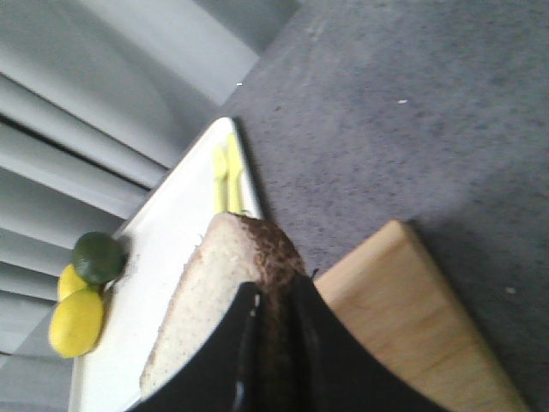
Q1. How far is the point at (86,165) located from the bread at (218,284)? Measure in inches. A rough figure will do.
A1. 21 in.

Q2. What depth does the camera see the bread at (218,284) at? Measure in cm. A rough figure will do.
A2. 15 cm.

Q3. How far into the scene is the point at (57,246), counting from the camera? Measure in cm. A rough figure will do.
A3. 75 cm.

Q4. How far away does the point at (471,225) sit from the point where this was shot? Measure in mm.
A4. 239 mm.

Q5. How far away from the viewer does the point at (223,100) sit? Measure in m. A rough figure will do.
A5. 0.62 m.

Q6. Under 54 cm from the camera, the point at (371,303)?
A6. Yes.

